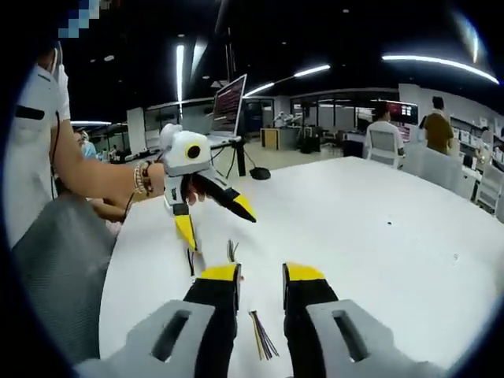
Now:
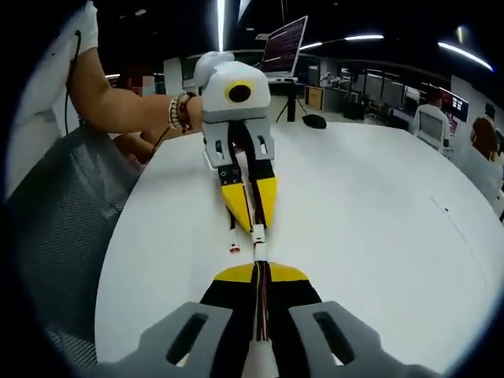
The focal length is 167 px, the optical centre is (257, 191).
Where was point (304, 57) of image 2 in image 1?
[258, 99]
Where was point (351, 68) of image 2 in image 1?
[303, 103]
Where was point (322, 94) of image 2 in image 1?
[277, 134]
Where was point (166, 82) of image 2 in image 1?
[130, 132]
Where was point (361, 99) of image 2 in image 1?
[315, 132]
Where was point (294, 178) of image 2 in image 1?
[237, 231]
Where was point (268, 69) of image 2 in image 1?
[216, 128]
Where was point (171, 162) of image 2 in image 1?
[141, 225]
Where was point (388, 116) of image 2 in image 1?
[343, 141]
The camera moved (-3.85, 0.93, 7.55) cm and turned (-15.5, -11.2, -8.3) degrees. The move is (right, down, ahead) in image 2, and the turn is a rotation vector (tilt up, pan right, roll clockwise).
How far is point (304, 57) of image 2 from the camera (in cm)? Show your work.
Match in image 1: (258, 99)
Lens distortion: too large to triangulate
Depth ≈ 393.6 cm
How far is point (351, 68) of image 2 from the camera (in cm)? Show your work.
Match in image 1: (303, 103)
Lens distortion: too large to triangulate
Depth ≈ 338.2 cm
